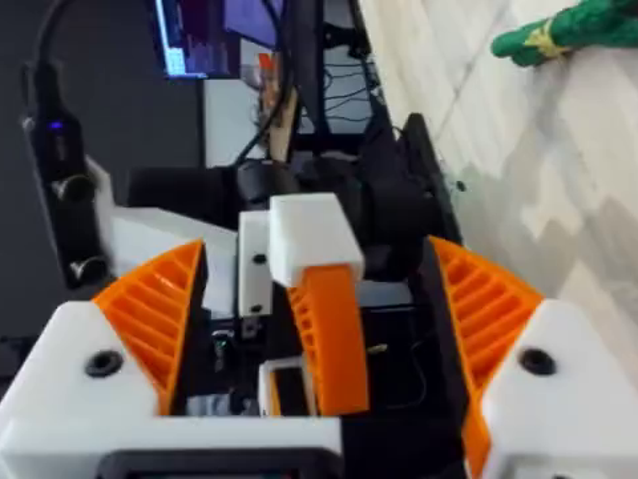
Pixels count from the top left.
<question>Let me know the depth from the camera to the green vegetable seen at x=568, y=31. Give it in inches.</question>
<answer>10.5 inches</answer>
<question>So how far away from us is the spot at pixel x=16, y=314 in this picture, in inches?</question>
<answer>58.0 inches</answer>
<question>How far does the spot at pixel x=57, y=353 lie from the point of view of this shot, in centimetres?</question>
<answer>11.7 centimetres</answer>
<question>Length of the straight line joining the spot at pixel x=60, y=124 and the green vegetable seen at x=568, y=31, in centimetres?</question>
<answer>28.0 centimetres</answer>
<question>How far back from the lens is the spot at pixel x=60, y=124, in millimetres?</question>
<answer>257 millimetres</answer>
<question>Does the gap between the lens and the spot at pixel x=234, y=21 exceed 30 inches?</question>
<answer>yes</answer>
